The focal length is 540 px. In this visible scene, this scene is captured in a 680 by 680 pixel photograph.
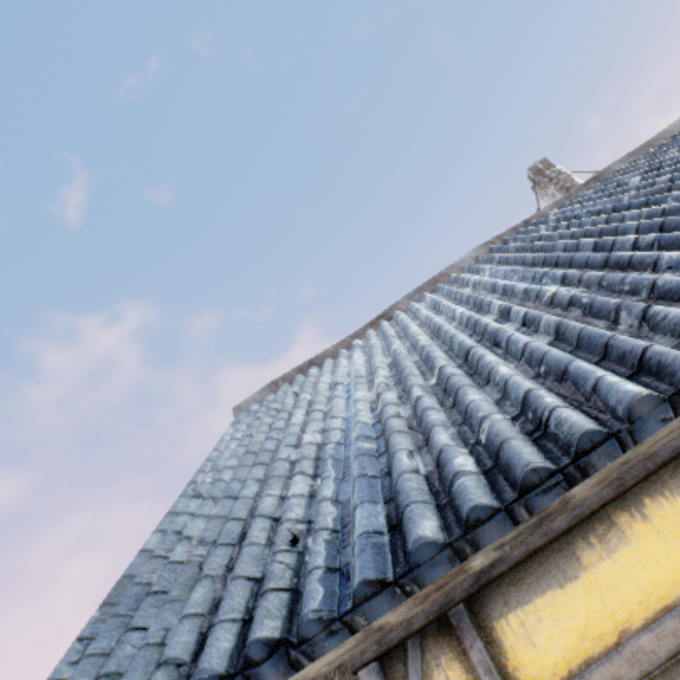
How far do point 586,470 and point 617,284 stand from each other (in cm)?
125

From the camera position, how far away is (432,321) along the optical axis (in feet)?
13.9

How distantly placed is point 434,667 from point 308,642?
655 mm

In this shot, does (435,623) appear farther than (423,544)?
Yes

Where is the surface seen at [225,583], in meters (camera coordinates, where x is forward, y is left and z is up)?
(2.32, 0.44, -0.95)

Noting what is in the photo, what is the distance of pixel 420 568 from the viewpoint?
1597mm

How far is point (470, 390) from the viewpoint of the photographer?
2.39 metres

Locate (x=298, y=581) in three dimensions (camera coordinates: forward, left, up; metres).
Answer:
(1.96, 0.13, -0.81)

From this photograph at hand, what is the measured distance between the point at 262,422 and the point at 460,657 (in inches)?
118

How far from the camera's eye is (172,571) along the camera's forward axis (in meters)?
2.82

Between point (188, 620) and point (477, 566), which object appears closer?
point (477, 566)

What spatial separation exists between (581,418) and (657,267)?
119 cm

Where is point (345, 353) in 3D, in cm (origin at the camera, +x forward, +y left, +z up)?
(583, -8, -12)

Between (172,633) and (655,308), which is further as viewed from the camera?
(172,633)

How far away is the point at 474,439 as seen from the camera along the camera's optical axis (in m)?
2.06

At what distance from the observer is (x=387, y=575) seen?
1.62m

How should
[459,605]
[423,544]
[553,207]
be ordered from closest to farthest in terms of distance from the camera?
[423,544]
[459,605]
[553,207]

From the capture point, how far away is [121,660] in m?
2.25

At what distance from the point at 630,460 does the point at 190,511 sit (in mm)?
2760

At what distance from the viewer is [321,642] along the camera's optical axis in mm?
1644

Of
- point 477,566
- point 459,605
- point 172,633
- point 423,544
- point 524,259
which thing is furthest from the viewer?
point 524,259

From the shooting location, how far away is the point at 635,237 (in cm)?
283

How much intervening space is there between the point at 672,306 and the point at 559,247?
2015 mm
